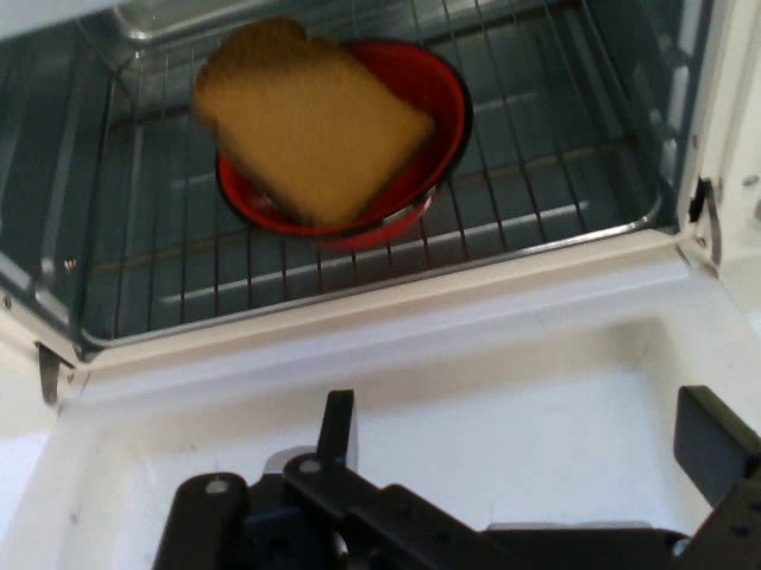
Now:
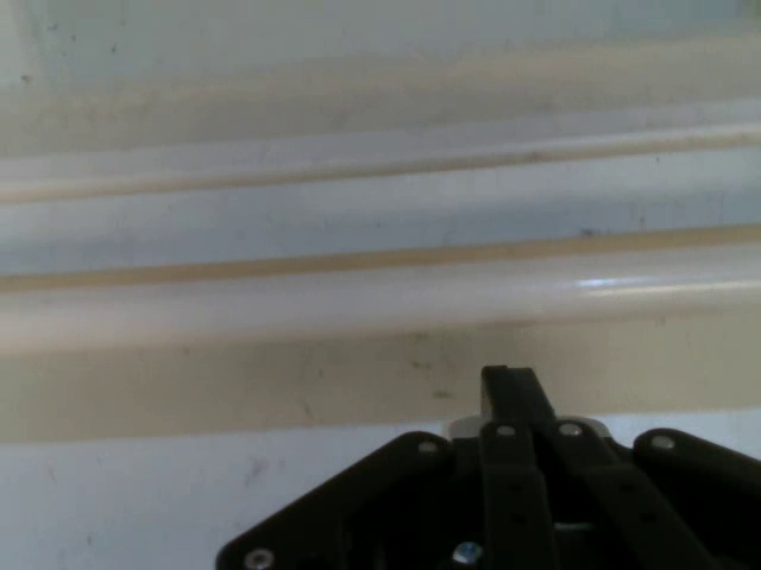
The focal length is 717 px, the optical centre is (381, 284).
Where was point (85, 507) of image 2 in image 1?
out of view
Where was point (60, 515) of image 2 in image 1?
out of view
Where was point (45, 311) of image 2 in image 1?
out of view
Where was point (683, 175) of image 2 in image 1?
out of view
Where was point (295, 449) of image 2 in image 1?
out of view
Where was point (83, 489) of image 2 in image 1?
out of view
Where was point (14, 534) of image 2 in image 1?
out of view
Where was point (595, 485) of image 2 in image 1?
on the gripper
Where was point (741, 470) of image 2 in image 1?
on the gripper
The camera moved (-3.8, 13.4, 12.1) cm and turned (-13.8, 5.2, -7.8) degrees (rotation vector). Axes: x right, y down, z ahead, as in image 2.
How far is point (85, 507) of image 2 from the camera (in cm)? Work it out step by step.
In image 1: out of view, so can't triangulate
Depth ≈ 25.6 cm
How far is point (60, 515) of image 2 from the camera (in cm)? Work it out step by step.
In image 1: out of view, so can't triangulate
Depth ≈ 25.6 cm
